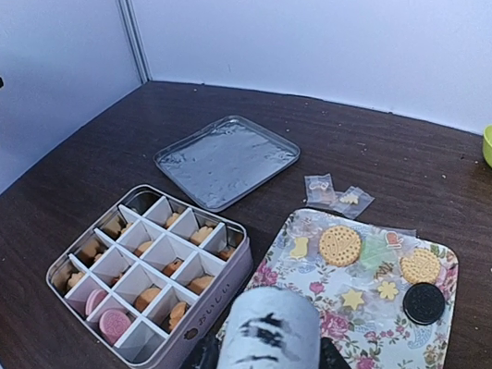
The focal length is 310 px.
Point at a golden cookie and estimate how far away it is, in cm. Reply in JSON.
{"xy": [340, 245], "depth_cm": 33.9}
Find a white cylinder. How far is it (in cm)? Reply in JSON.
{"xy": [268, 362], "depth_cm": 6.9}
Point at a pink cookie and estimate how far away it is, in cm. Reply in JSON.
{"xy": [114, 322], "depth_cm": 26.9}
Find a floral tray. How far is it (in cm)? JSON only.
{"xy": [396, 356], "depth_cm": 24.9}
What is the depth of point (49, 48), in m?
0.579
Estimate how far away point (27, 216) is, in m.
0.457
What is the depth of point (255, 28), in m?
0.625
